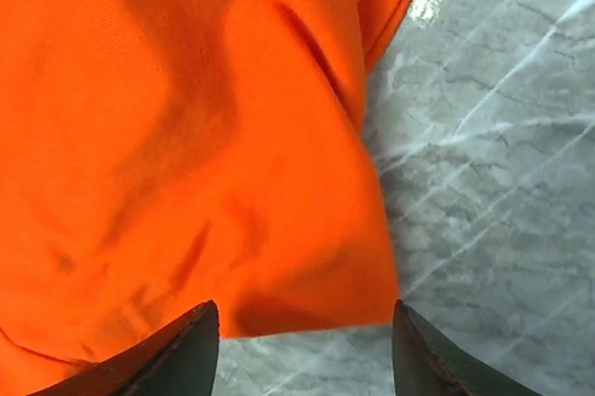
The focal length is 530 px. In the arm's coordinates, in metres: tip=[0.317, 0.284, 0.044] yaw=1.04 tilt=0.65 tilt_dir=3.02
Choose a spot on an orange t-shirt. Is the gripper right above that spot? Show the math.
Orange t-shirt: at (125, 114)
Spot straight below the gripper: (320, 296)
Gap right in the picture ≈ -0.059 m
Gap up in the picture ≈ 0.056 m
Picture right, in the arm's axes = (cos(yaw), sin(yaw)) = (cos(1.04), sin(1.04)) = (0.506, 0.862)
Picture up, in the arm's axes = (-sin(yaw), cos(yaw)) = (-0.862, 0.506)
Move = gap right · picture right + gap up · picture up = -0.059 · (0.506, 0.862) + 0.056 · (-0.862, 0.506) = (-0.078, -0.023) m
Goal = tip + move = (0.317, 0.284) + (-0.078, -0.023) = (0.239, 0.261) m
Length of the move = √((-0.078)² + (-0.023)²) = 0.081 m
Lined up (within 0.02 m)? 0.081 ≥ 0.02, so no
